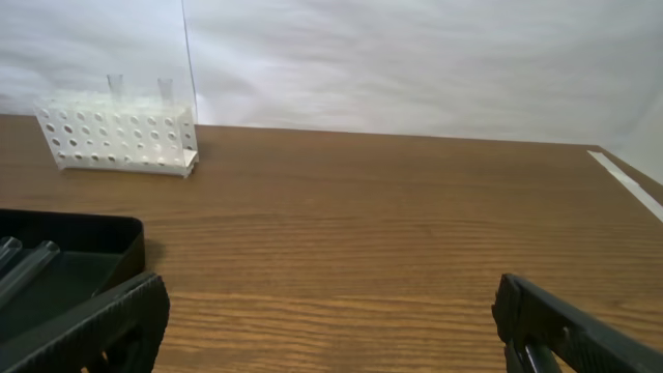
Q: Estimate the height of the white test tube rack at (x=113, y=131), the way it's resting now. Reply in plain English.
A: The white test tube rack at (x=113, y=131) rises 0.090 m from the tabletop.
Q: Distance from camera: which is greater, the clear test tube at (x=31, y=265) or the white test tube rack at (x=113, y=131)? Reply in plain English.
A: Of the pair the clear test tube at (x=31, y=265) and the white test tube rack at (x=113, y=131), the one farther out is the white test tube rack.
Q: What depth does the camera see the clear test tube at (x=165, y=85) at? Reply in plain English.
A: From the viewpoint of this photo, the clear test tube at (x=165, y=85) is 0.550 m away.
